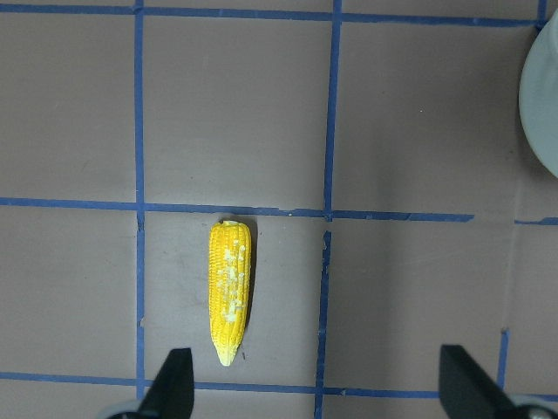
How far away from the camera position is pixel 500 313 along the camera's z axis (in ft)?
1.725

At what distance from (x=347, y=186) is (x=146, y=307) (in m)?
0.305

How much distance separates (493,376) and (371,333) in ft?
0.568

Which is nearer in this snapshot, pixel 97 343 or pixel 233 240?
pixel 233 240

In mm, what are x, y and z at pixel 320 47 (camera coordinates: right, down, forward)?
(47, -198, 489)

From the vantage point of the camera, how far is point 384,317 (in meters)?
0.529

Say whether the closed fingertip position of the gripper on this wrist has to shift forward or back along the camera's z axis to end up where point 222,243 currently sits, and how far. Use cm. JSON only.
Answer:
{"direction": "forward", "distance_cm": 31.5}

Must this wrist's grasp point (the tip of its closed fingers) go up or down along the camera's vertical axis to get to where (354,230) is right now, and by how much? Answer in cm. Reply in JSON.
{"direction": "up", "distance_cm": 3.3}

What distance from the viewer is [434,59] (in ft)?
1.603

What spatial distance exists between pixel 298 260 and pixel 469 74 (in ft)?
1.017

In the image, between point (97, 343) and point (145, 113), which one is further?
point (97, 343)

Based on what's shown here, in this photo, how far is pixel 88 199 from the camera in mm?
516

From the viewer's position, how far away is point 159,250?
0.523 meters

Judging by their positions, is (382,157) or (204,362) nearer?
(382,157)

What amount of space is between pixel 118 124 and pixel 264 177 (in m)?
0.194

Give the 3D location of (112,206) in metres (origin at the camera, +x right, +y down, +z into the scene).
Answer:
(-0.216, -0.006, 0.516)

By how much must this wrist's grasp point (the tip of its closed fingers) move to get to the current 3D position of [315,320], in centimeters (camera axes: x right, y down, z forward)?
(3.2, 8.6, 37.1)

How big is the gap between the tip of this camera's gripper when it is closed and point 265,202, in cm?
36.2

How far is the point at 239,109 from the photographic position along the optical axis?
499mm

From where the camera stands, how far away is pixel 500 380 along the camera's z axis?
537 millimetres

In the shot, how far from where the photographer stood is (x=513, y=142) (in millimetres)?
499

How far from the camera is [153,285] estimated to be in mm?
529

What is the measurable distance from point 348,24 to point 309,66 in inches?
2.62

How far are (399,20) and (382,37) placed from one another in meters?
0.028

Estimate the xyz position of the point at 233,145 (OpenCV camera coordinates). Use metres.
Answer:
(-0.060, -0.082, 0.505)
